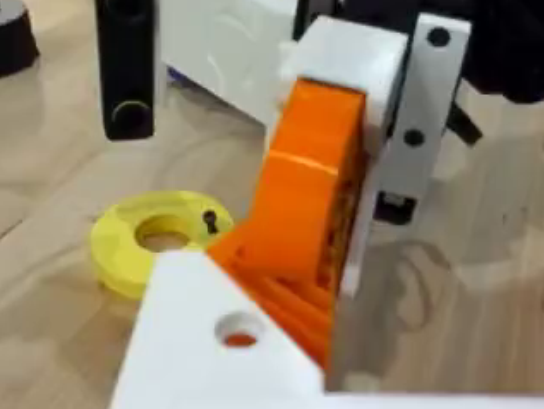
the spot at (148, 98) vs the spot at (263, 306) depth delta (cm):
19.5
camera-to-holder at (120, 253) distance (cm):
39.0
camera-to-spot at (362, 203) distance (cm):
22.0
